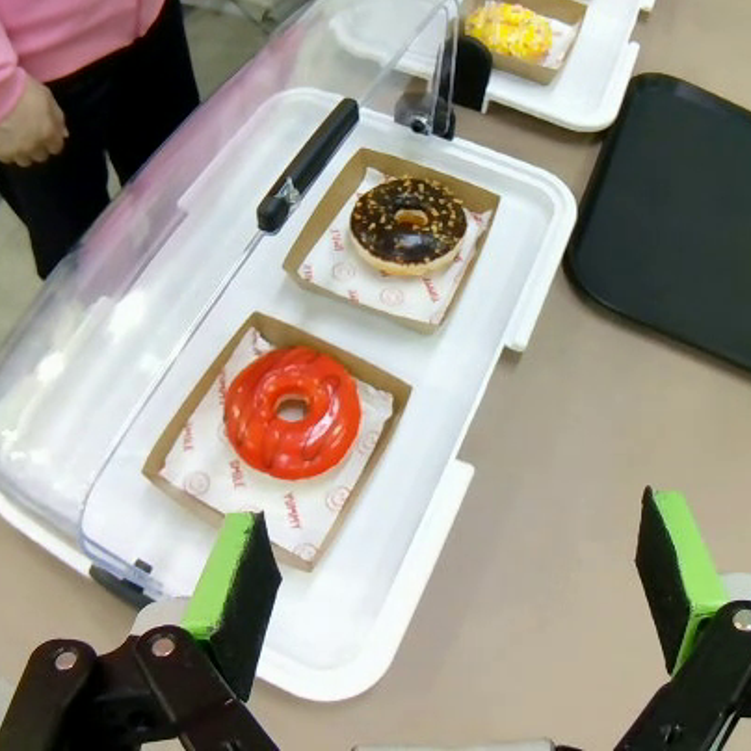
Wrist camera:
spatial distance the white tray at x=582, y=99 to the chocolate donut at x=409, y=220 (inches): 10.6
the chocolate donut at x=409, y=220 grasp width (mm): 92
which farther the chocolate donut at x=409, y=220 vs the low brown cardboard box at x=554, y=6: low brown cardboard box
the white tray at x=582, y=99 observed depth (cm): 66.4
